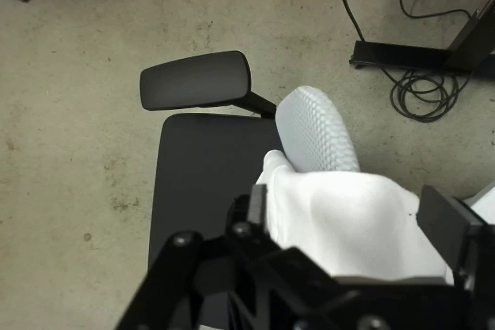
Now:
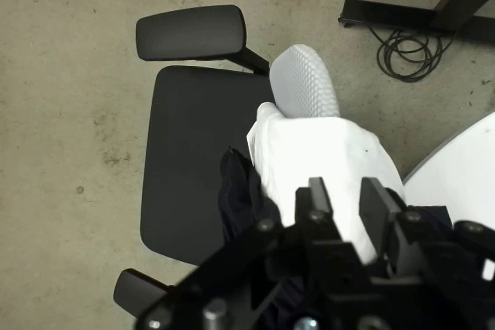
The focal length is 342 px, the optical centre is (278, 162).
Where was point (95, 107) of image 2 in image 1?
[106, 152]
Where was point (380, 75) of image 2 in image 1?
[395, 115]
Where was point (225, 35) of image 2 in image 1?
[229, 81]
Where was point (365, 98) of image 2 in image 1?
[379, 139]
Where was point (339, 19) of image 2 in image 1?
[350, 61]
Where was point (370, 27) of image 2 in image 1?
[382, 68]
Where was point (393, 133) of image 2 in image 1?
[412, 175]
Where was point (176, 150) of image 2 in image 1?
[182, 199]
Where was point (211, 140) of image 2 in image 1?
[218, 188]
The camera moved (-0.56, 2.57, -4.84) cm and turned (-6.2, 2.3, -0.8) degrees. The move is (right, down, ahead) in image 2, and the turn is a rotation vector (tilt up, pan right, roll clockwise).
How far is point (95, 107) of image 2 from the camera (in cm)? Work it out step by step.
Match in image 1: (106, 152)
Lens distortion: small
Corrected for the turn = (106, 152) rotated by (6.2, -2.3, 0.8) degrees = (87, 111)
Shift in x = 87 − 95 = -8 px, too small to triangulate
Depth by eye ≈ 139.7 cm
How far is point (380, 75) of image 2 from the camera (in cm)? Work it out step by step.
Match in image 1: (395, 115)
Lens distortion: small
Corrected for the turn = (395, 115) rotated by (6.2, -2.3, 0.8) degrees = (383, 79)
Shift in y = 79 − 75 = 4 px, too small to triangulate
Depth by eye ≈ 120.9 cm
